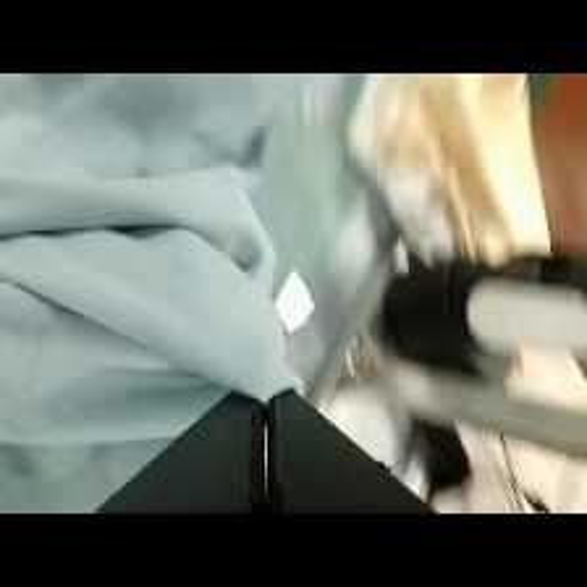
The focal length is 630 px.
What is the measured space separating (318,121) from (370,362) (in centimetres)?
23.2

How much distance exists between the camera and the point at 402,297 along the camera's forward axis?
1.940 ft

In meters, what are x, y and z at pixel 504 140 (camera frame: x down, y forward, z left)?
(-0.174, 0.671, -0.246)

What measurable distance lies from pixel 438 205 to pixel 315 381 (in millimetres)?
235

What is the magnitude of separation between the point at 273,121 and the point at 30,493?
354mm

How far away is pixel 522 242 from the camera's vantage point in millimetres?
680

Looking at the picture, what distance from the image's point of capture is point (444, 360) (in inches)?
21.64

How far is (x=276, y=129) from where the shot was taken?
1.814ft

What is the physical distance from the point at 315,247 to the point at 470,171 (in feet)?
0.645

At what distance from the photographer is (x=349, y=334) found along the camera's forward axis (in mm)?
585

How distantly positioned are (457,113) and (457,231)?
0.121 metres

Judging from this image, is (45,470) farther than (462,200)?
No

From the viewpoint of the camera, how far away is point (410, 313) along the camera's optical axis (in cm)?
57.6

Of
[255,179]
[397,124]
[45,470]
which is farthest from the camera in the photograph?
[397,124]

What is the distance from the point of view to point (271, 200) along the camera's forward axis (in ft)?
1.776

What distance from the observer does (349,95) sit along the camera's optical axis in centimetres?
63.7

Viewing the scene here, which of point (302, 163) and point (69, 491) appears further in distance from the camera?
point (302, 163)

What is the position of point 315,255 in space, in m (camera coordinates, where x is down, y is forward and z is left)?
(-0.044, 0.577, -0.039)

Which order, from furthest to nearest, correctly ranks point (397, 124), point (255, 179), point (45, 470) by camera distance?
point (397, 124)
point (255, 179)
point (45, 470)

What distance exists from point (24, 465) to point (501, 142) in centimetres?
55.5

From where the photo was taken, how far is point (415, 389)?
57.8 cm

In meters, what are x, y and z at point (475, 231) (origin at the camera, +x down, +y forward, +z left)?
(-0.075, 0.661, -0.212)
